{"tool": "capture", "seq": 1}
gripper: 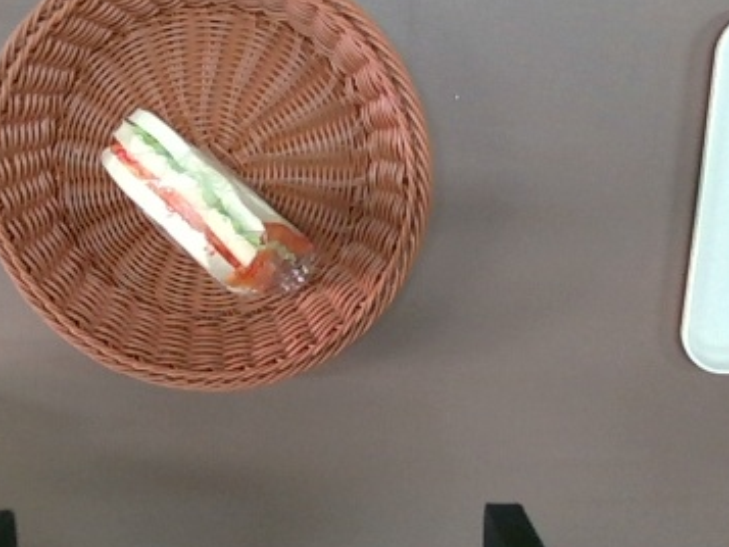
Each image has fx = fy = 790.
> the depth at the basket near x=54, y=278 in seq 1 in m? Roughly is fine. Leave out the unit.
0.53
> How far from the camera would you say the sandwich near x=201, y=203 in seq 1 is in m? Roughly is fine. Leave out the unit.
0.46
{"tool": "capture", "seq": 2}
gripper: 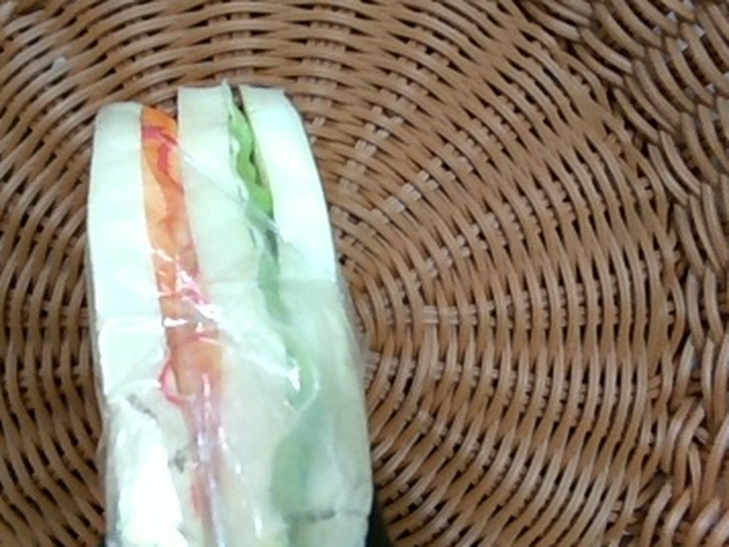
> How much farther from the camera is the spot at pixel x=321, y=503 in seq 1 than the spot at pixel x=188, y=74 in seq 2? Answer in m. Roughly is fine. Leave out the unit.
0.43
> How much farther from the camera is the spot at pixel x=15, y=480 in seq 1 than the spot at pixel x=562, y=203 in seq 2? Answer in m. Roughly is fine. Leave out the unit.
0.40
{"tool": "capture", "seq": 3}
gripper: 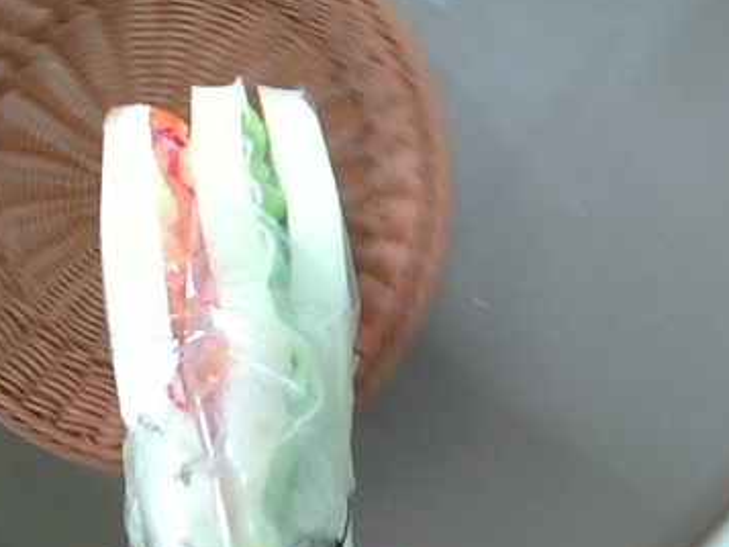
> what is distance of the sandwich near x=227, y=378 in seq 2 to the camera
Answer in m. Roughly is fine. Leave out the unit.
0.13
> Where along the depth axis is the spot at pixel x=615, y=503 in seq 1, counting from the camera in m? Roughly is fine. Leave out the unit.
0.65
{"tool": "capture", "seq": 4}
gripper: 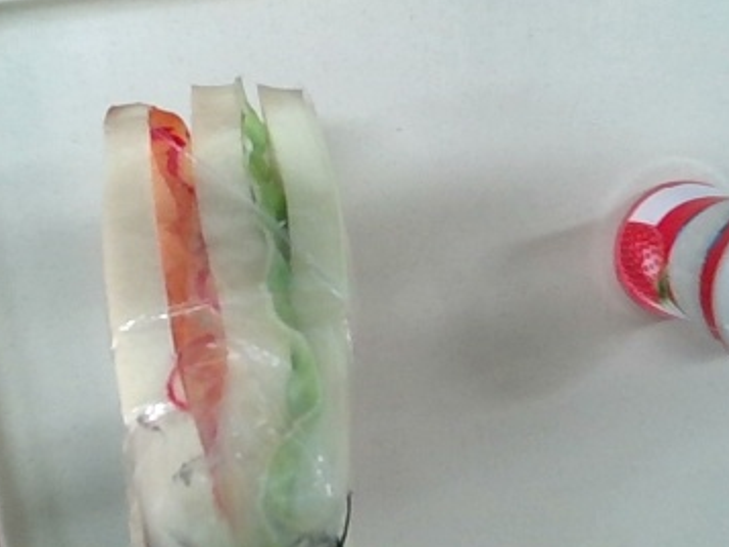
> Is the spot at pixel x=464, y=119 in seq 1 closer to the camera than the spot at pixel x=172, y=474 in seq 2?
no
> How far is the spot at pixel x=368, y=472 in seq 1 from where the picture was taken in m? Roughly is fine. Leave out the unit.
0.63
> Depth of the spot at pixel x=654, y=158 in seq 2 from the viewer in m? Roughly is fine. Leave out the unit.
0.22
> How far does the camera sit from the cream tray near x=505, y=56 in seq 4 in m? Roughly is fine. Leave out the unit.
0.27
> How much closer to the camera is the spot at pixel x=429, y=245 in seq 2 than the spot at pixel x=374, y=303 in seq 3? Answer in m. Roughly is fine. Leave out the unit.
0.18
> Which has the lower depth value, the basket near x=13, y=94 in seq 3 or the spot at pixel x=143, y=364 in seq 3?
spot at pixel x=143, y=364 in seq 3
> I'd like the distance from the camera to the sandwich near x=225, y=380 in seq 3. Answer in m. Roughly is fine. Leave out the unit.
0.14
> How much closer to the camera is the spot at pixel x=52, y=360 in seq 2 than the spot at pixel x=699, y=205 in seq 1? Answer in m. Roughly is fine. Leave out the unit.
0.37
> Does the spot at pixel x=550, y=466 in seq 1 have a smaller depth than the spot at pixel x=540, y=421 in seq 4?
no
